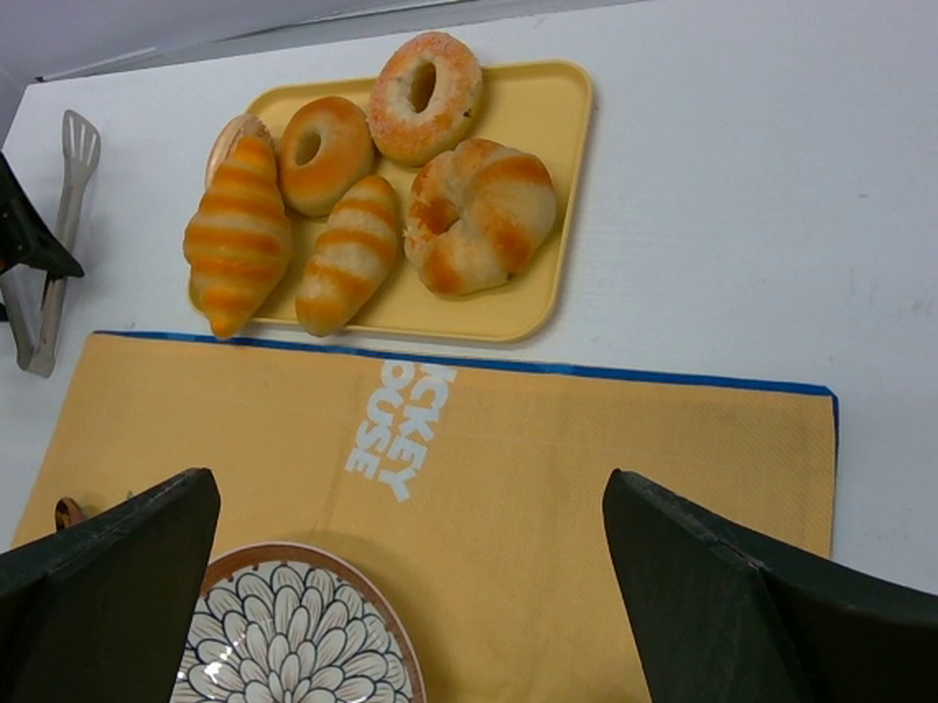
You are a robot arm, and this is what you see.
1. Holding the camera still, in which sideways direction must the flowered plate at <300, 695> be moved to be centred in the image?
Right
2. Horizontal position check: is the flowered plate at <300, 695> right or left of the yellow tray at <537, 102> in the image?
Left
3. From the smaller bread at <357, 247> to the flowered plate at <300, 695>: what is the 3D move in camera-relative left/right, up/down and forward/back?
0.032 m left; 0.287 m down; 0.048 m back
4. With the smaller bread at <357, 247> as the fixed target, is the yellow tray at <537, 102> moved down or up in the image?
Down
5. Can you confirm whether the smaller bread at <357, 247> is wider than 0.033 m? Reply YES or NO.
YES
